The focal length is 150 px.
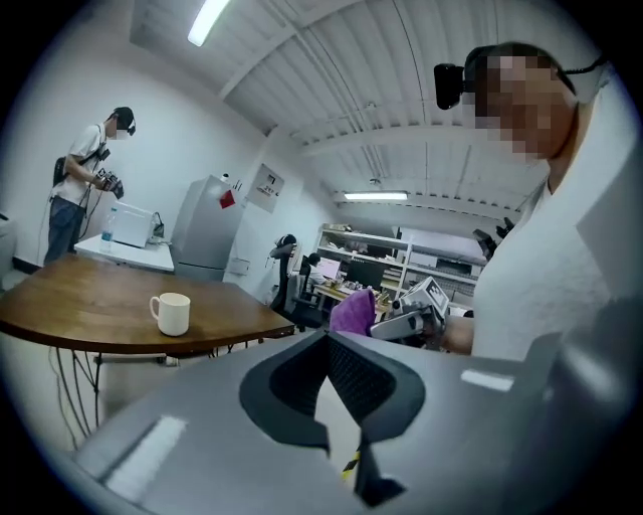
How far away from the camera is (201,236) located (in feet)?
4.153

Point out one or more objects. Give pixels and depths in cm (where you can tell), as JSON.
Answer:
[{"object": "mug", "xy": [172, 313]}, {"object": "cloth", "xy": [354, 313], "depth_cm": 20.9}]

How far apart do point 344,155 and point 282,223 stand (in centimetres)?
177.8

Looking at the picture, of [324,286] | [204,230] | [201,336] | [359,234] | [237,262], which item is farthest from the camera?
[359,234]

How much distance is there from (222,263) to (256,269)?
0.844m

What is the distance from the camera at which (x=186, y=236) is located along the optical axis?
1.126 metres

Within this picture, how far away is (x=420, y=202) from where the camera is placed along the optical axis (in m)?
3.045

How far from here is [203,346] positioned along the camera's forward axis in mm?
330

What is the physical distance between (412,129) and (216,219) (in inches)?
105.09

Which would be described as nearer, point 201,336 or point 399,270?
point 201,336

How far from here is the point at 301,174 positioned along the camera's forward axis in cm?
285.7

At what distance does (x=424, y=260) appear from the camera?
3.333 m

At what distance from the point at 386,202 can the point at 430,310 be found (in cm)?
421.9

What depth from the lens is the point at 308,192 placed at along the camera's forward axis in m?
3.279

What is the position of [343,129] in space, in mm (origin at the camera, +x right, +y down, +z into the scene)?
(302, -2040, 1990)

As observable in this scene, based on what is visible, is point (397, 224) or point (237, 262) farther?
point (397, 224)

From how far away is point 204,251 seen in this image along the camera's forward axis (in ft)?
4.371

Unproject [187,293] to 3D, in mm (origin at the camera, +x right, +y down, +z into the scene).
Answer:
(-632, 168, 550)
